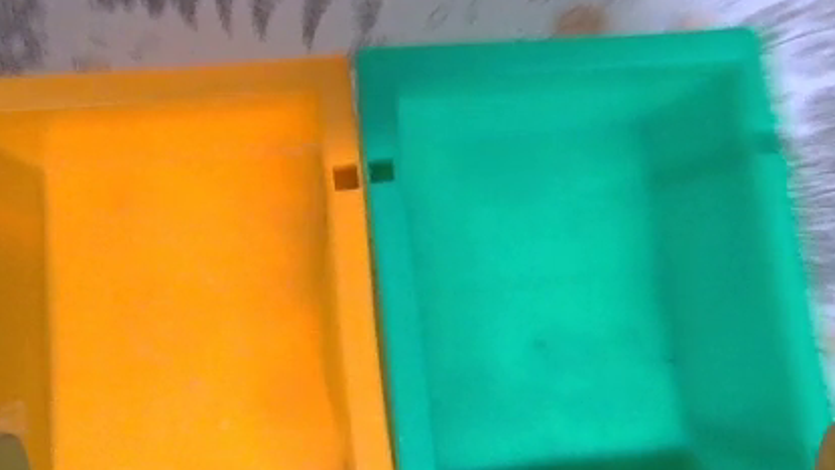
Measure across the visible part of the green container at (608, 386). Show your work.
True size: about 11.8 cm
Opposite edges: (386, 358), (812, 318)
Apparent size = sqrt((812 - 386)^2 + (358 - 318)^2) = 428 px
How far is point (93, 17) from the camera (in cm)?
29.3
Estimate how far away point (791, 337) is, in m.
0.215
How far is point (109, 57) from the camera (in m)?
0.290
